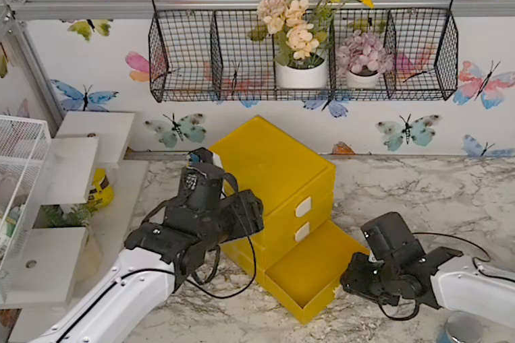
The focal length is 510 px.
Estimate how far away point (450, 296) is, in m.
0.647
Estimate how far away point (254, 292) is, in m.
1.003
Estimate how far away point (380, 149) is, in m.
1.256
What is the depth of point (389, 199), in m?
1.159
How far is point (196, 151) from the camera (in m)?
0.769
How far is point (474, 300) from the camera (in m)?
0.612
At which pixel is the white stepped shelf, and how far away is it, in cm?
(88, 207), 96.8 cm
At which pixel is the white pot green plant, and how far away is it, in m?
(49, 216), 0.966 m
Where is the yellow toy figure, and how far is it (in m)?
(101, 191), 1.081 m
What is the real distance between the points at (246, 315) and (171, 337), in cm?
14.4
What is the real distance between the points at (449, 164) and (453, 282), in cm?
65.2
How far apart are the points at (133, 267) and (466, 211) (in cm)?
81.0
